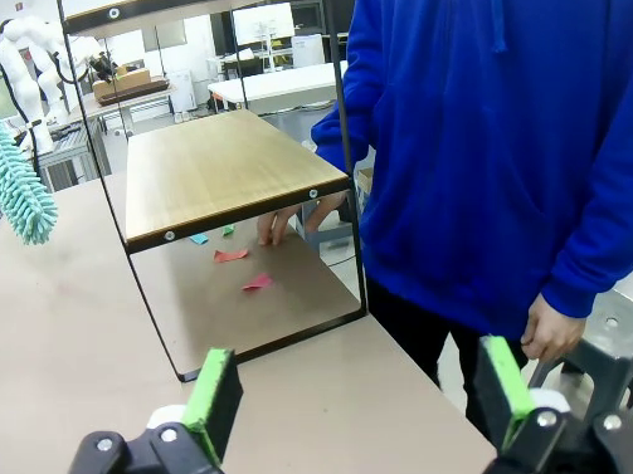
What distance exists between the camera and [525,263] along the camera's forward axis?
0.458m

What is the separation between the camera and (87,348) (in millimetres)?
483

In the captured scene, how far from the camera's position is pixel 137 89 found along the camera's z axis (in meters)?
2.260

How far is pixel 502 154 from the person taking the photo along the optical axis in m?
0.421

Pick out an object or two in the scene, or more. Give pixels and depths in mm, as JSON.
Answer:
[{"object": "blue hoodie", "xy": [527, 101], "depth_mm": 384}, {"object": "shelf", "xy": [220, 169], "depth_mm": 466}, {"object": "teal duster", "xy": [5, 169], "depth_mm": 605}, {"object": "brown table", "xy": [49, 350], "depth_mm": 483}]

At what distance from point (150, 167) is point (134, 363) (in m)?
0.228

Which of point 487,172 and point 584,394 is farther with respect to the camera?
point 584,394

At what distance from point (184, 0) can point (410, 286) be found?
0.475 metres

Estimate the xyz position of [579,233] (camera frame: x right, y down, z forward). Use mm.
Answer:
(256, -2, 390)

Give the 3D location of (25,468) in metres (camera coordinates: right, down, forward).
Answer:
(-0.281, 0.222, 0.328)

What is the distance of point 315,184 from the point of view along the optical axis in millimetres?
396

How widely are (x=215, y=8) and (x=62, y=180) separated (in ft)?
8.421

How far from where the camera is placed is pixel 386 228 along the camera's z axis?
619 mm

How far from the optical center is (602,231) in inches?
14.25

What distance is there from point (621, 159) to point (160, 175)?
47.1 centimetres

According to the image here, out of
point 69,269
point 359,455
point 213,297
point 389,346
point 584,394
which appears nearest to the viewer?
point 359,455

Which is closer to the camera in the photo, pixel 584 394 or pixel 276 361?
pixel 276 361

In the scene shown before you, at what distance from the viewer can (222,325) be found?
0.499 m
